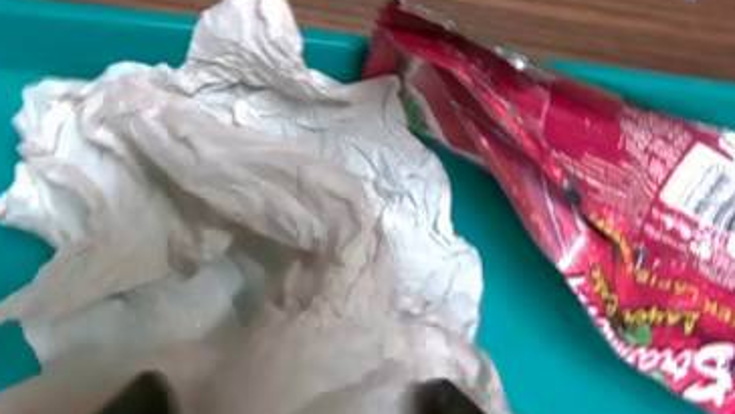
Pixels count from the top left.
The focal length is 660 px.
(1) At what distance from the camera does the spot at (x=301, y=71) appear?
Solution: In this image, the depth of the spot at (x=301, y=71) is roughly 15.7 centimeters.
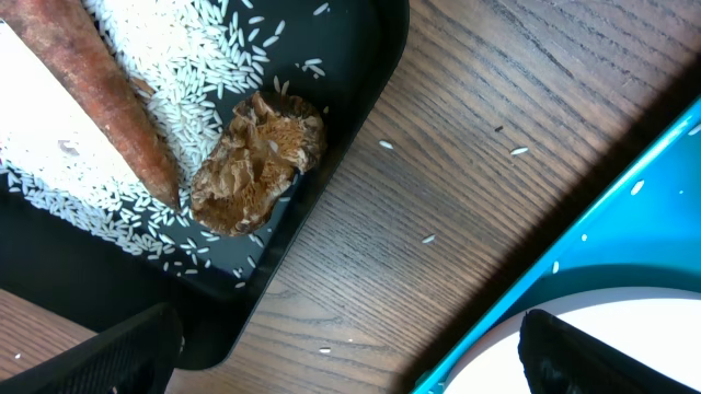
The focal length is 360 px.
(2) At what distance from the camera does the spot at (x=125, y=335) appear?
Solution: In this image, the depth of the spot at (x=125, y=335) is roughly 7.3 centimeters.
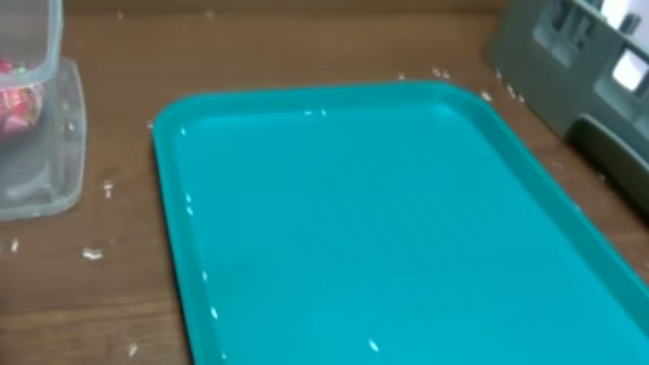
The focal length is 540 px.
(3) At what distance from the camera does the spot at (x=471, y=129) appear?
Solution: In this image, the depth of the spot at (x=471, y=129) is roughly 50.5 centimeters.
